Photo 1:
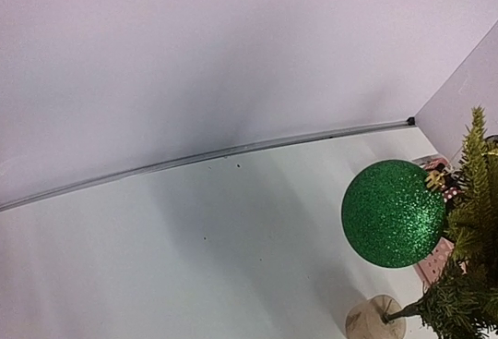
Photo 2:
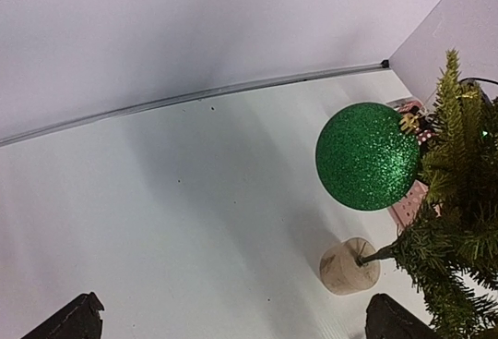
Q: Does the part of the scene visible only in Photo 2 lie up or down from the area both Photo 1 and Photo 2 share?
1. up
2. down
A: 2
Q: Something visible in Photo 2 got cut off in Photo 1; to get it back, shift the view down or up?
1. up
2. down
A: 2
